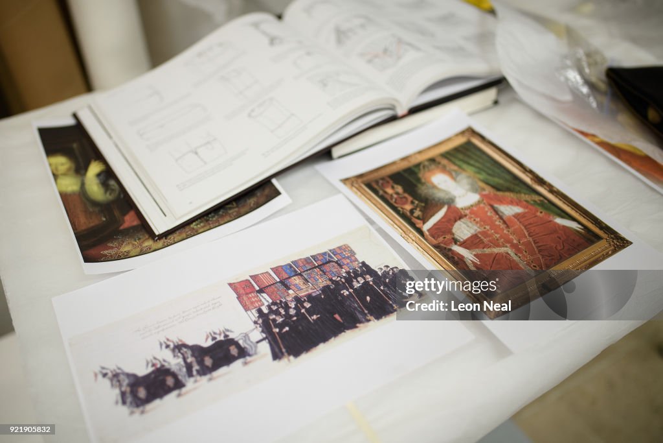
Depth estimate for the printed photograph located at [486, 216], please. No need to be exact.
roughly 0.56 m
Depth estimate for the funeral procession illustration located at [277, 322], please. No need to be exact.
roughly 0.47 m
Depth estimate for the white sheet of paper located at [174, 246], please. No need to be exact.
roughly 0.53 m
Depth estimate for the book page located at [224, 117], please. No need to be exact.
roughly 0.62 m
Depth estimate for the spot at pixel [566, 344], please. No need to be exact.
roughly 0.46 m
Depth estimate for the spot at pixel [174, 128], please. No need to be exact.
roughly 0.62 m
